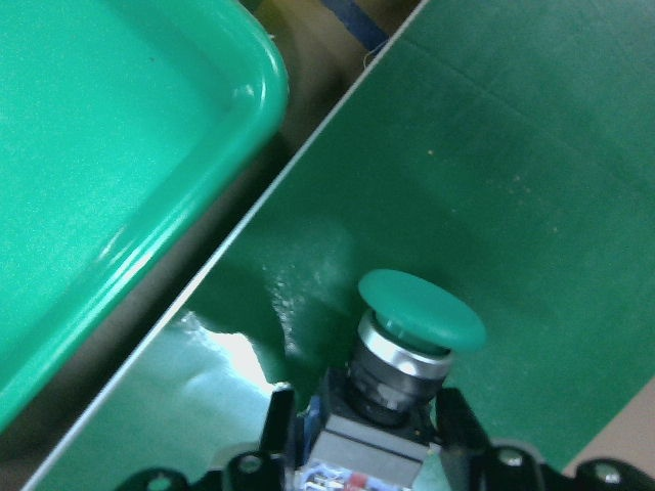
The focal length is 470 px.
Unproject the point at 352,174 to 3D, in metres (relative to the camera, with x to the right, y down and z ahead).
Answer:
(0.007, -0.024, 0.165)

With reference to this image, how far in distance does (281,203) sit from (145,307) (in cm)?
10.0

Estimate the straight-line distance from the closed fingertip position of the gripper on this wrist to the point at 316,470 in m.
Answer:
0.03

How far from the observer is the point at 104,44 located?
7.95 inches

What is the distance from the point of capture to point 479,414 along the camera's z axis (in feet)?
0.61

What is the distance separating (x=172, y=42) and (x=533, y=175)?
15.8cm

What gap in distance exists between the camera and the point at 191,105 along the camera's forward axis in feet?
0.69

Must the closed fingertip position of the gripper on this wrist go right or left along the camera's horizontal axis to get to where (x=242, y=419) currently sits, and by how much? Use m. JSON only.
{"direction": "left", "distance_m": 0.045}

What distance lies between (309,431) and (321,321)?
0.147 ft

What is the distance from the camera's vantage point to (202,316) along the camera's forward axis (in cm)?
17.0

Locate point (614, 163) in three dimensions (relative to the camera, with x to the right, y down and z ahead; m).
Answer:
(0.102, -0.029, 0.172)

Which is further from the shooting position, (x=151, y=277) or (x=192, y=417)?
(x=151, y=277)

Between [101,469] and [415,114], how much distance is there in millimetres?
174

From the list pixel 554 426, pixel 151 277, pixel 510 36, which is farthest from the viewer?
pixel 151 277

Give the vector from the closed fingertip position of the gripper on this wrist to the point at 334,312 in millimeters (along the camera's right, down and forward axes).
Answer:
(-11, -34, 14)

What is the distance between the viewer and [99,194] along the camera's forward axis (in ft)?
0.70

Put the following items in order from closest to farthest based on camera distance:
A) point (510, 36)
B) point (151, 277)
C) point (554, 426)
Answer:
point (510, 36) < point (554, 426) < point (151, 277)

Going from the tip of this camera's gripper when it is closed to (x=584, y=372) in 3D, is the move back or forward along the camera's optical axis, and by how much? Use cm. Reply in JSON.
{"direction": "forward", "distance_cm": 2.7}

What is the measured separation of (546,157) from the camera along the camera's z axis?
16.9 cm

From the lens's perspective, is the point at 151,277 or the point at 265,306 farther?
the point at 151,277

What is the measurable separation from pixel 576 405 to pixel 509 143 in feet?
0.36

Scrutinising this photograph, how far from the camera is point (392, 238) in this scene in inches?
6.70

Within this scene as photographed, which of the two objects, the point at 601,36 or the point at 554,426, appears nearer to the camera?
the point at 601,36

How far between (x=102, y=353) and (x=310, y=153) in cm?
14.5

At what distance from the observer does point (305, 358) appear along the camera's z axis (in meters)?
0.18

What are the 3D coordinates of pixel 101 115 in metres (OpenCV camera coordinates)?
(-0.102, -0.056, 0.208)

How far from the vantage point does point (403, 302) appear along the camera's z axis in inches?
5.79
